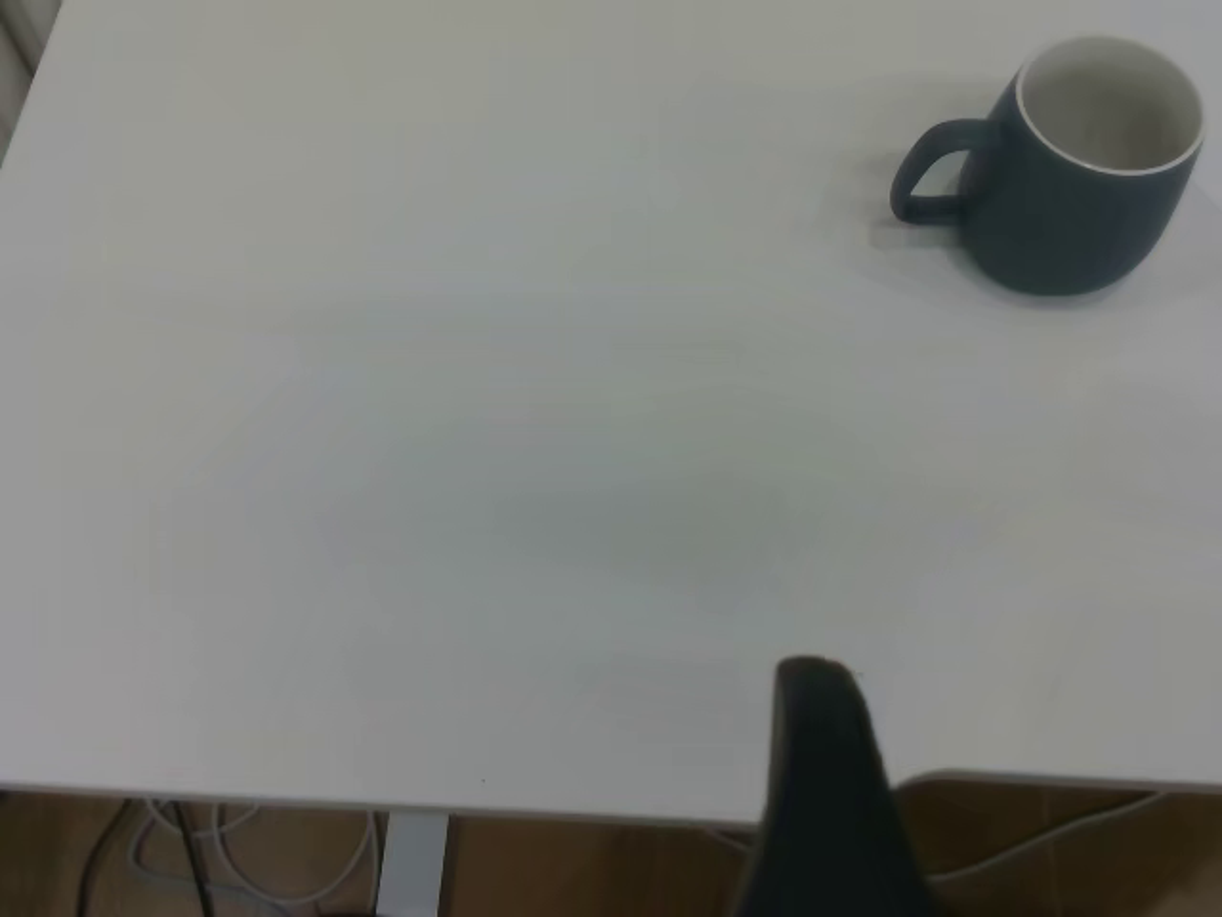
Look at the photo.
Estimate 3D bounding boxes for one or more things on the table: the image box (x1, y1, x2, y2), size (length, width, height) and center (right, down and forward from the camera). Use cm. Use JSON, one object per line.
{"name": "dark green mug", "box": [890, 36, 1203, 294], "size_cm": [11.2, 7.7, 9.4], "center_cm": [18.9, -12.9, 52.9]}

